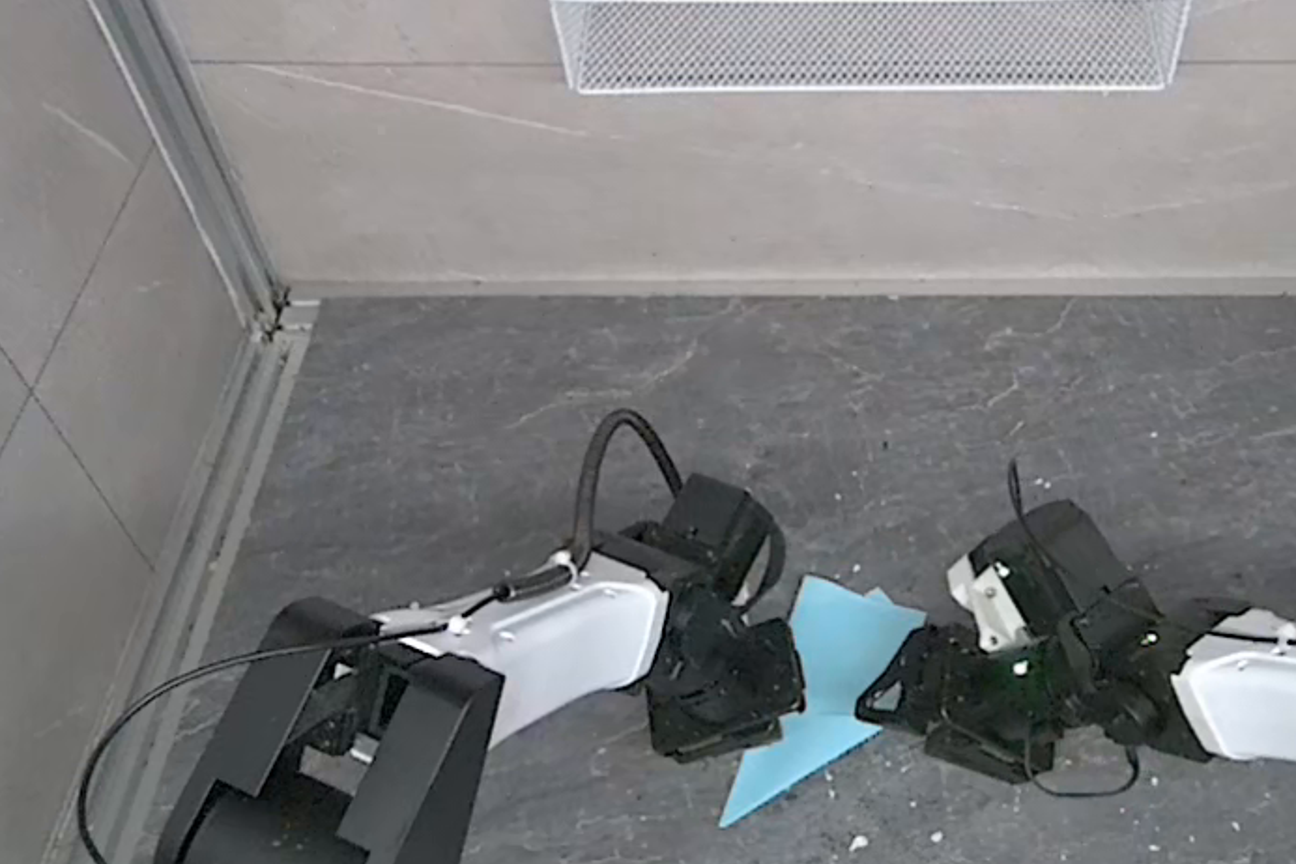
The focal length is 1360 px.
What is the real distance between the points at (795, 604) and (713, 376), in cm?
25.1
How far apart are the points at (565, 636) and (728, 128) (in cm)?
63.3
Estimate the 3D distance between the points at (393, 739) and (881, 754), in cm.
49.9
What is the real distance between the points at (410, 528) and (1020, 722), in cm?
52.5
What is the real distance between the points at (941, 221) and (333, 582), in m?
0.589
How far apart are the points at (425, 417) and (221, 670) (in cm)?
67.8
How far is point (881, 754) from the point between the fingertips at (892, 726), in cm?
4.3
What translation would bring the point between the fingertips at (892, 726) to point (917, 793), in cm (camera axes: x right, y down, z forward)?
1.7, 4.9, 1.3
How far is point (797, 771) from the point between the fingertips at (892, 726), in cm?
7.4
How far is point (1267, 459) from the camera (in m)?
1.118
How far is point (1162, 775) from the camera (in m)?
0.939
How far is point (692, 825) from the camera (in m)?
0.916
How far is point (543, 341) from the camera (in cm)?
120.2
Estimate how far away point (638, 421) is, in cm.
86.7
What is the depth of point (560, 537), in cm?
106.9
